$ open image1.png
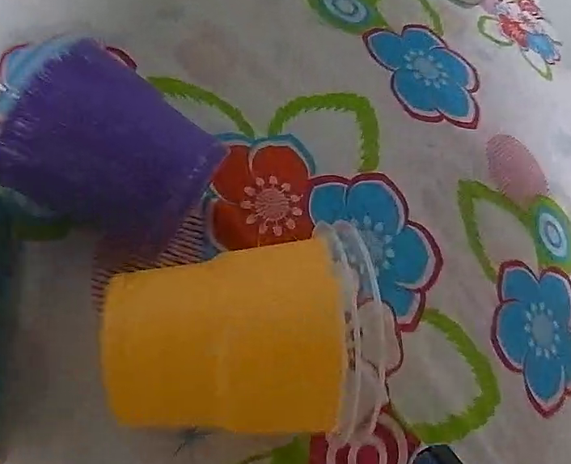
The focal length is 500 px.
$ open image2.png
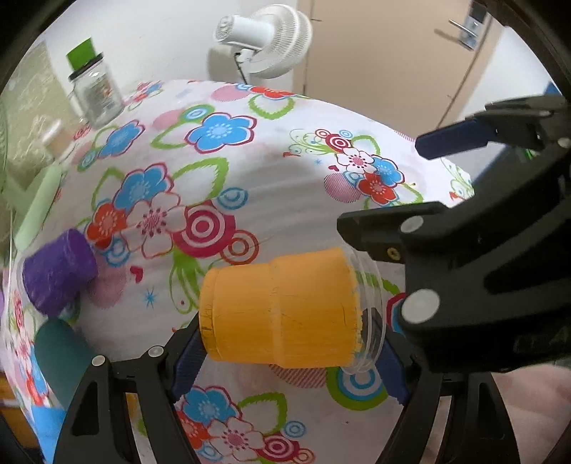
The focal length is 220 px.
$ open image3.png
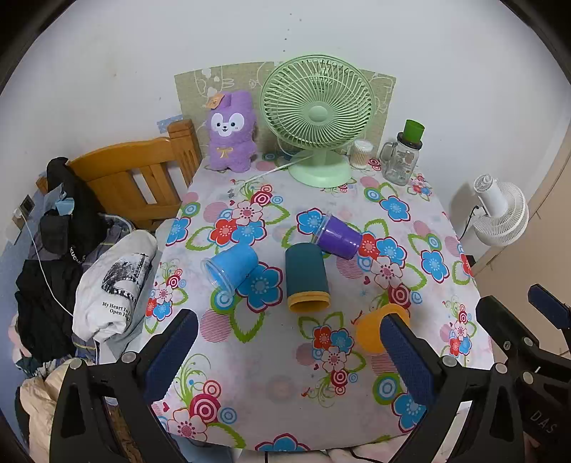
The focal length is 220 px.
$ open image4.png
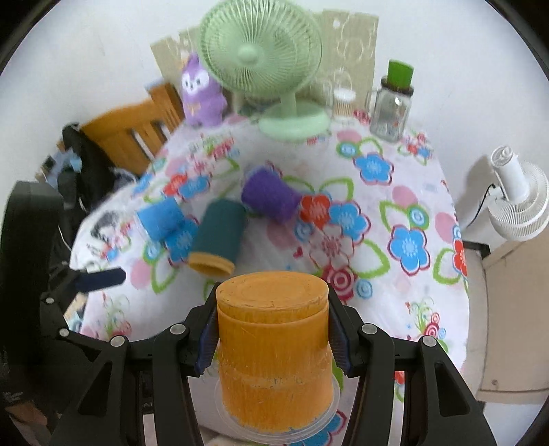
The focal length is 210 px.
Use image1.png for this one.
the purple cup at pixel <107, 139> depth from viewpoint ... 0.16 m
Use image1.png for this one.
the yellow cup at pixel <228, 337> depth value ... 0.14 m
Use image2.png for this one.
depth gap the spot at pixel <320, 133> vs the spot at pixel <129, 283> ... 0.07 m
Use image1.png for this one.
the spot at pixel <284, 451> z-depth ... 0.18 m
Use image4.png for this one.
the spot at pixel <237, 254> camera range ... 0.32 m
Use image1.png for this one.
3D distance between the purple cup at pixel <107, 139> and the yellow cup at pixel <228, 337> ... 0.08 m
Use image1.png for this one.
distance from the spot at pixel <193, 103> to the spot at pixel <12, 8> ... 0.13 m
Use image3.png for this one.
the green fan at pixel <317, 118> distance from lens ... 0.34 m
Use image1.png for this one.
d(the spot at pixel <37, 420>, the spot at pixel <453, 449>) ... 0.18 m
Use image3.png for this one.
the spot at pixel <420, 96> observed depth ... 0.44 m
